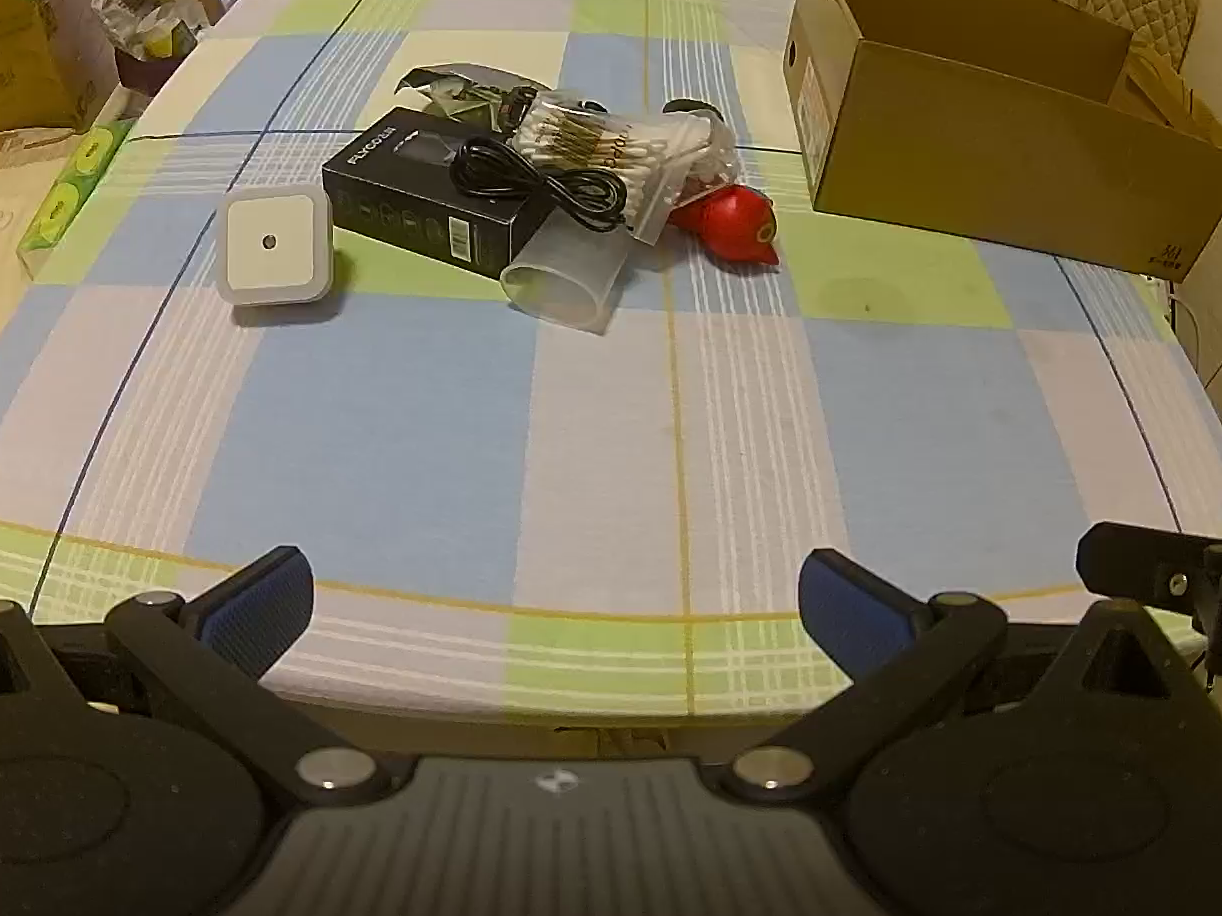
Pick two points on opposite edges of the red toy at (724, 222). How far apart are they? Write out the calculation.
True size ≈ 4.5 cm
Opposite edges: (724, 184), (724, 263)
Size in the image = 263 − 184 = 79 px
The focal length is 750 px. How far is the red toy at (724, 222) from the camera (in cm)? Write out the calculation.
Distance from the camera = focal length × true size / size in the image = 750 × 4.5 / 79 = 42.7 cm
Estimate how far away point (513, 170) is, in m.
0.382
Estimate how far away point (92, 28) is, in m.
1.061
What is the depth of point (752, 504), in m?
0.324
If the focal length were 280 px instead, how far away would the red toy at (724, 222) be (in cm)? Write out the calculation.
Distance from the camera = focal length × true size / size in the image = 280 × 4.5 / 79 = 15.9 cm
